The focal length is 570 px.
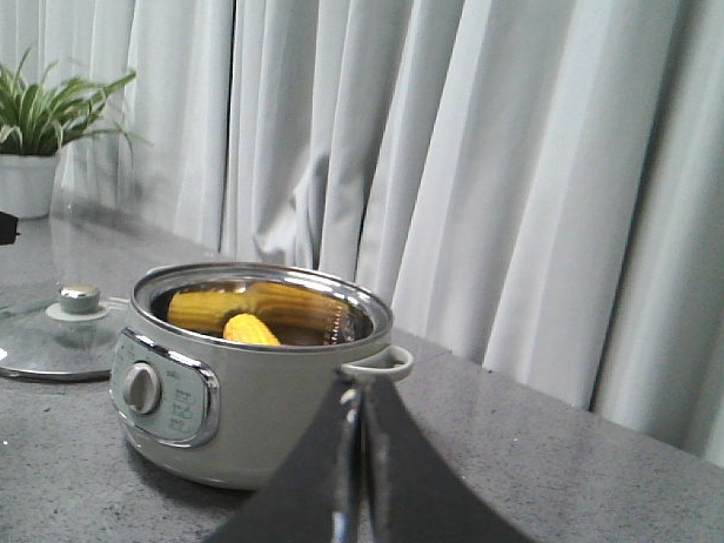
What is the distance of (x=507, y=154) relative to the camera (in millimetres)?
784

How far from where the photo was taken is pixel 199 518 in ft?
1.44

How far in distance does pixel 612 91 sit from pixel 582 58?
59 millimetres

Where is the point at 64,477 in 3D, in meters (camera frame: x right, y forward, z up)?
(-0.234, 0.462, -0.162)

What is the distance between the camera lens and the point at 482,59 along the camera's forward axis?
75.2 centimetres

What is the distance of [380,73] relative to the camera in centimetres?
92.3

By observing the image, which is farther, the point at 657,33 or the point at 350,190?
the point at 350,190

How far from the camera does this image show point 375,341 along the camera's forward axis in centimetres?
48.0

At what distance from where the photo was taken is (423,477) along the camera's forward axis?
7.8 cm

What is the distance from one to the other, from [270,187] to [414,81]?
376 millimetres

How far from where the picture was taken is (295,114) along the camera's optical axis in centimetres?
107.3

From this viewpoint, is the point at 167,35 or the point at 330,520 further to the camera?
the point at 167,35

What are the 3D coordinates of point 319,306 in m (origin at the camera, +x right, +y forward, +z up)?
(-0.047, 0.624, -0.038)

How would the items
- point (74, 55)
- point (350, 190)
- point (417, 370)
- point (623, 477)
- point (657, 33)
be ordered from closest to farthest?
point (623, 477)
point (657, 33)
point (417, 370)
point (350, 190)
point (74, 55)

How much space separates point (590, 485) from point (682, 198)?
326mm

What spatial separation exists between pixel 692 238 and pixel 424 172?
14.39 inches

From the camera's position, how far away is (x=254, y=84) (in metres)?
1.07

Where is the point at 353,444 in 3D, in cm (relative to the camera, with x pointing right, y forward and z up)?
(-0.1, 8.9, -2.7)

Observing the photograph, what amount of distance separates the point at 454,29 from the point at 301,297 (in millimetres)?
467

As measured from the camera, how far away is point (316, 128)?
3.305 ft

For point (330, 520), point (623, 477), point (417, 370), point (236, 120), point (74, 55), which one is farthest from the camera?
point (74, 55)

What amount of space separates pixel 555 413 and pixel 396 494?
685 millimetres

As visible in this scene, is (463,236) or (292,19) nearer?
(463,236)
